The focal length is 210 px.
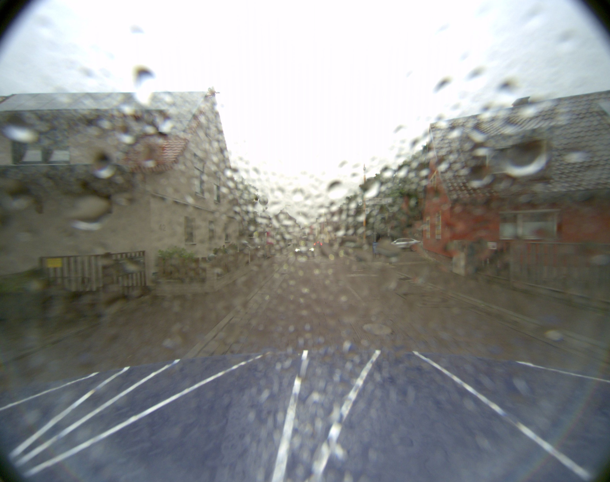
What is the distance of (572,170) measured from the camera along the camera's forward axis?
26.0ft

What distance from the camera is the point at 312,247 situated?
2132 cm

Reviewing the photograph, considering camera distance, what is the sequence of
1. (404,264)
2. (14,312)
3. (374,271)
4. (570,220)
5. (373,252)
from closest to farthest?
1. (14,312)
2. (570,220)
3. (374,271)
4. (404,264)
5. (373,252)

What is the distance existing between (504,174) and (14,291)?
15.0 meters

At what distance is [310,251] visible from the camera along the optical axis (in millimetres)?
19250

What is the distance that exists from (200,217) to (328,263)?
31.8ft

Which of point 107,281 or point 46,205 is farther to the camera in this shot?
point 46,205

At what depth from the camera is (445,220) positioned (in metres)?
9.72

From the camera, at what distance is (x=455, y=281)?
821 centimetres

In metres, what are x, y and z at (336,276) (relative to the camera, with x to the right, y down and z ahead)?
(1.43, 1.58, 10.24)

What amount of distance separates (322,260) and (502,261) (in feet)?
40.7

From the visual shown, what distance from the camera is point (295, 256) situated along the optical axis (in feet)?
71.7

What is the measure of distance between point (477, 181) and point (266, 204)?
10402mm

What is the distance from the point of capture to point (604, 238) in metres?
7.16

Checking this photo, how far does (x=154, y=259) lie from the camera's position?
19.8ft

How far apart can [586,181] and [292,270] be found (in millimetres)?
11899

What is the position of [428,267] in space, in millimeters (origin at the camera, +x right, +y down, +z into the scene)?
(6772, 1332, 11862)

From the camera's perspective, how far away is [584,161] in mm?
8099

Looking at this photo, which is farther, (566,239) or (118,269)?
(566,239)

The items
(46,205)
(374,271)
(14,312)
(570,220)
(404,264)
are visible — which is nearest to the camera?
(14,312)

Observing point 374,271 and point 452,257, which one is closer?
point 452,257

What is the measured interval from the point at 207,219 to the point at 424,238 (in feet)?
47.0

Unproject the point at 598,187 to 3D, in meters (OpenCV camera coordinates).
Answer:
(9.43, -1.79, 6.91)
